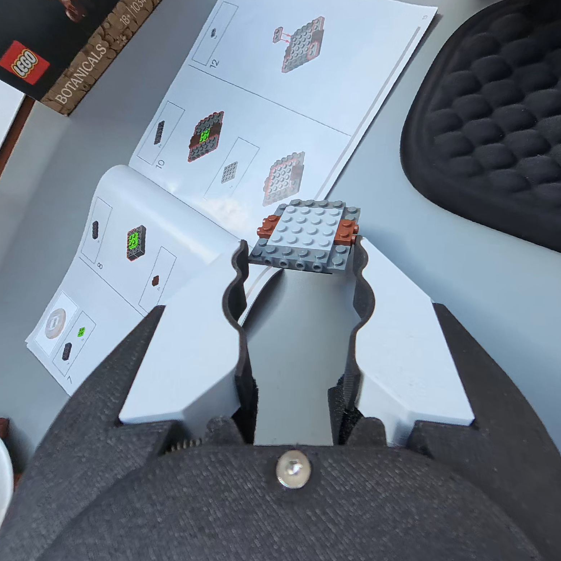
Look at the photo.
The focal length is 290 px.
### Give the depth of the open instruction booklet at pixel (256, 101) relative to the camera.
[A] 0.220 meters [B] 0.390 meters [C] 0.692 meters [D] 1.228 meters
[A]

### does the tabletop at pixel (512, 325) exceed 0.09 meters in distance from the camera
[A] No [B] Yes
[B]

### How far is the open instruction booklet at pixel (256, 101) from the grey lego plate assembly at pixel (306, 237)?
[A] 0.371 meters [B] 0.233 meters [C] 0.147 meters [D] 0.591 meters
[C]

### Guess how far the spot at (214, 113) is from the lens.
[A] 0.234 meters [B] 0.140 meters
[A]

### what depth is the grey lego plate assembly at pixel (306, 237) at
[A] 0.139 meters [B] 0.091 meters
[A]

